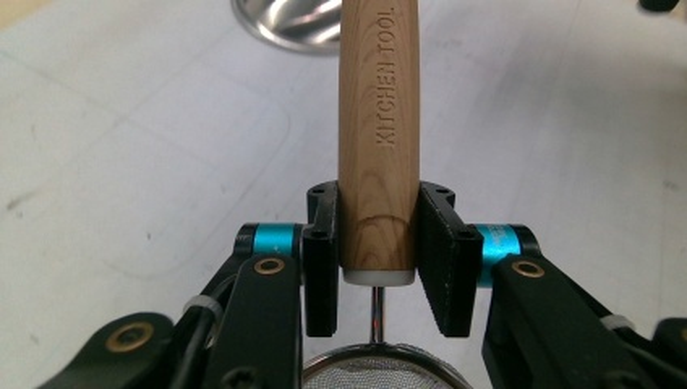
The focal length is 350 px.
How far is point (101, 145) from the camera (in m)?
0.220
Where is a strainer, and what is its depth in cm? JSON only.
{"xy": [375, 365], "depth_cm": 8.6}
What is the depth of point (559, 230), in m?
0.226
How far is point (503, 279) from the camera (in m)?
0.063
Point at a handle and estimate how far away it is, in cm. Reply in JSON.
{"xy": [379, 42], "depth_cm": 8.7}
